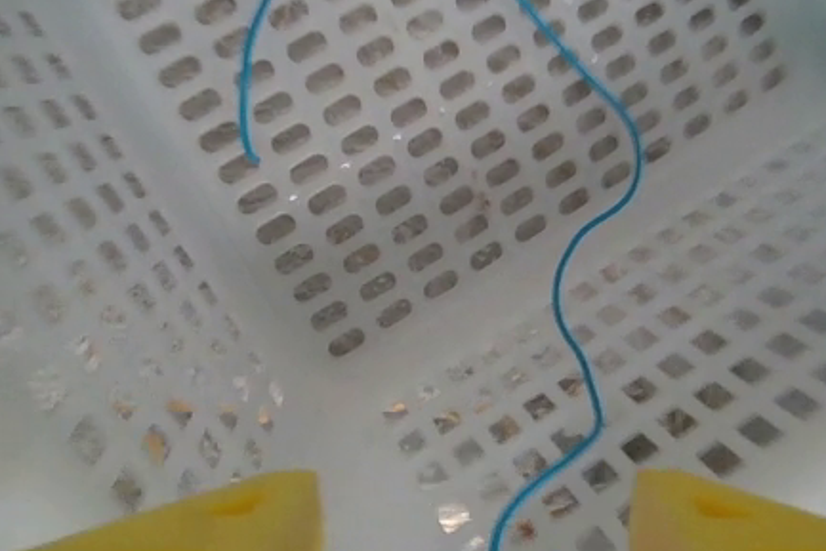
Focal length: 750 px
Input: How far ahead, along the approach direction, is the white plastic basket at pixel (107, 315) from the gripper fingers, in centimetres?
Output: Around 5.2 centimetres.
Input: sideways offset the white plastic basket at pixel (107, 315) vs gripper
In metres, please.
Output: 0.070 metres to the left.
